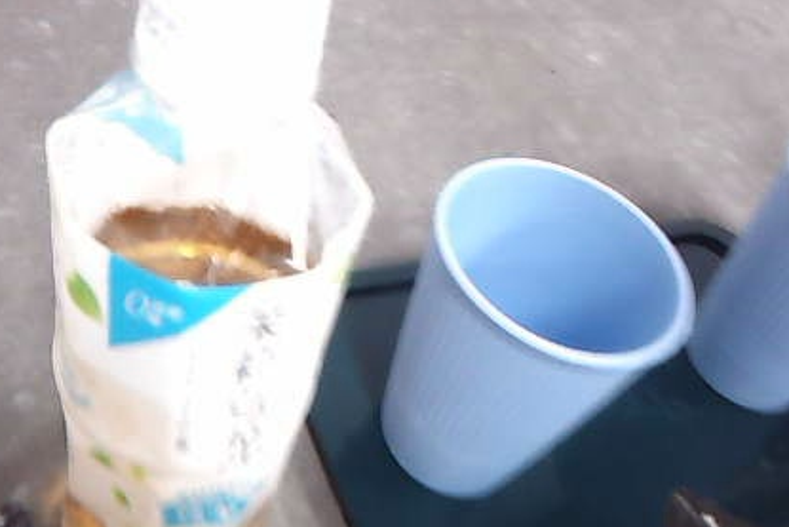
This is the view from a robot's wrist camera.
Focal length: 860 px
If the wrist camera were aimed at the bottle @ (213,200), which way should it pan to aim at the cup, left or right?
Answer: Right.
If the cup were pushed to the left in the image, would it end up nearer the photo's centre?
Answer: Yes.
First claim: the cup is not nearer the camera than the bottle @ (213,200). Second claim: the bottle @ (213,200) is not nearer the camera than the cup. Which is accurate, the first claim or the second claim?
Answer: The first claim.
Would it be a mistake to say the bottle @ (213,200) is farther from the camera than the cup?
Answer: Yes.
